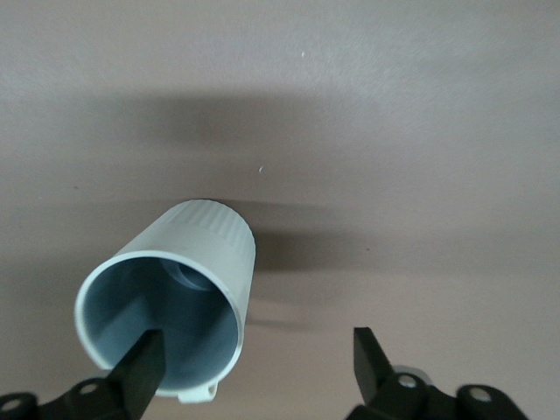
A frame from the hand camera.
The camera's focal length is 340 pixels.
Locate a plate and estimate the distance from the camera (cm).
This image doesn't seem to have a plate in it.

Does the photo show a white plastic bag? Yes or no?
No

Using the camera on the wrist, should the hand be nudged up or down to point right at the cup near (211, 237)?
Up

